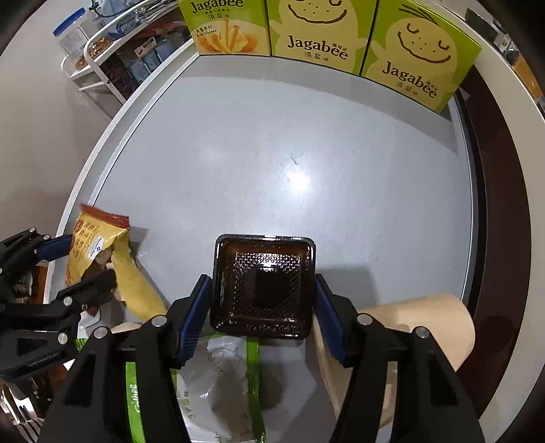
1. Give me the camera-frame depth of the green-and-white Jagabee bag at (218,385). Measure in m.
I'd say 0.093m.
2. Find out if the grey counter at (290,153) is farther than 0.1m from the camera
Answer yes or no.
yes
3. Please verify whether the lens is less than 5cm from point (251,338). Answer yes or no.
no
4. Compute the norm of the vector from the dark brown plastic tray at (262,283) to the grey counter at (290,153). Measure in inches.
About 3.8in.
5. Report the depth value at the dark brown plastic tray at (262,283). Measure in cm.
11.0cm, roughly.
